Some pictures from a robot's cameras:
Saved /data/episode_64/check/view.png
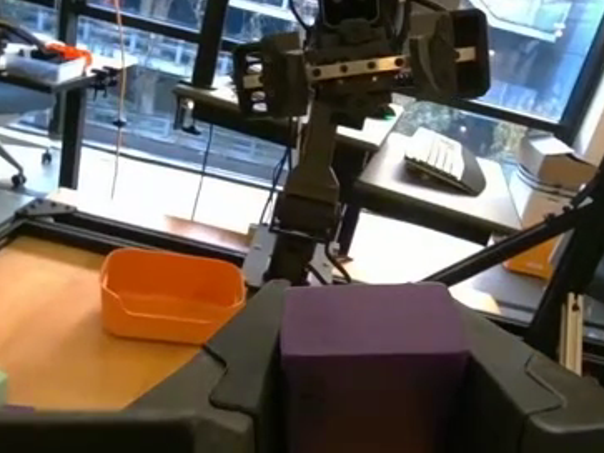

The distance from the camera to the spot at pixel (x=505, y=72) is 3403 millimeters.
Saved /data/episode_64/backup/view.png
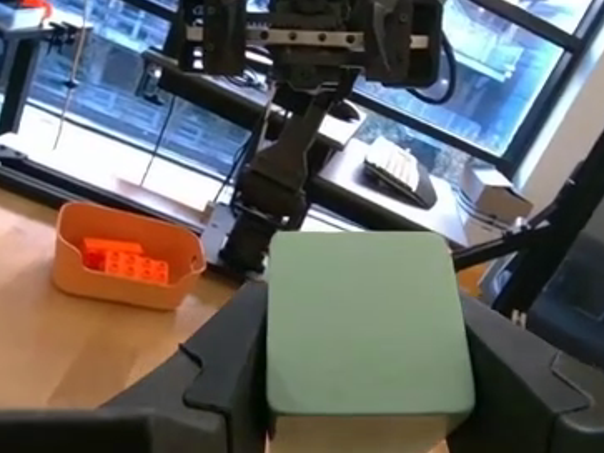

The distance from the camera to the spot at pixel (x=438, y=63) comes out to 393 millimeters.
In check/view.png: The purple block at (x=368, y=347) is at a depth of 75 millimeters.
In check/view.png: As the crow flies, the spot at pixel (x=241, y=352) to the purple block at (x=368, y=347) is 17 millimeters.
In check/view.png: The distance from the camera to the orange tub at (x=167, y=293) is 658 millimeters.
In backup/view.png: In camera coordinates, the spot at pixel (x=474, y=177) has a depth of 3445 millimeters.
